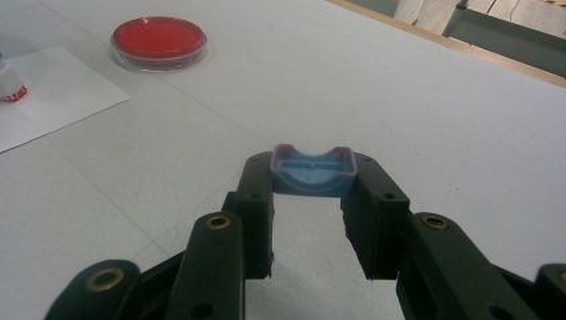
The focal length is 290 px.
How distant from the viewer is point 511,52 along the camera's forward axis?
1332 mm

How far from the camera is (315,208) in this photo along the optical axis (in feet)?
0.55

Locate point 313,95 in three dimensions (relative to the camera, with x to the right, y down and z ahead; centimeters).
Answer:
(2.6, -5.4, 24.6)

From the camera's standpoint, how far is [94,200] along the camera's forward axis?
0.15 m

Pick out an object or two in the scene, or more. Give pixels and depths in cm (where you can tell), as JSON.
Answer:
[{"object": "paper", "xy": [60, 86], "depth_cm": 21.2}, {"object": "blue cap", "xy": [311, 179]}]

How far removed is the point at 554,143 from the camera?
0.24 m

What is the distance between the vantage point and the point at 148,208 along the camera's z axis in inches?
6.00

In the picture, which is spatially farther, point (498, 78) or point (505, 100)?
point (498, 78)

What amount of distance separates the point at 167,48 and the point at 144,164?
119 millimetres

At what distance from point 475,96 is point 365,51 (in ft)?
0.39

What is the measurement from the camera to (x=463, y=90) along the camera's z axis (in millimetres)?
287

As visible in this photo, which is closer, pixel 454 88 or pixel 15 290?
pixel 15 290

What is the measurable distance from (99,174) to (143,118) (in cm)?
5.3

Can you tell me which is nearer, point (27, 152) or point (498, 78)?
point (27, 152)

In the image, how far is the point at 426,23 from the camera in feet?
7.04

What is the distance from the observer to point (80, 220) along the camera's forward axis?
143 mm

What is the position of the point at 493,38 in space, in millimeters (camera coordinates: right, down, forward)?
(982, -567, 1341)

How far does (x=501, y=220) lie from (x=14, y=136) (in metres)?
0.30
